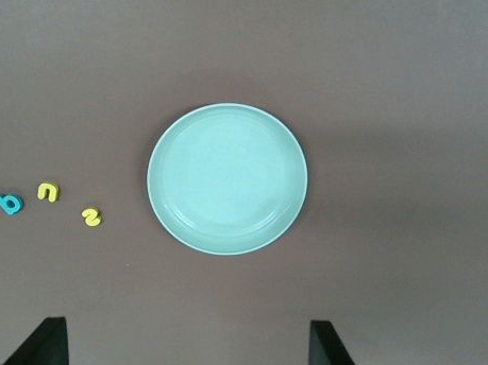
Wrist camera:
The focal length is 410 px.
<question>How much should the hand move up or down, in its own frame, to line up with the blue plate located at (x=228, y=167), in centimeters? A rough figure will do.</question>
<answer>Up by 3 cm</answer>
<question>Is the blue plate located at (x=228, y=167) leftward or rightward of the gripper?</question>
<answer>Right</answer>
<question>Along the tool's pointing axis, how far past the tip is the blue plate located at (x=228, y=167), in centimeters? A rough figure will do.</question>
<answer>Roughly 37 cm</answer>
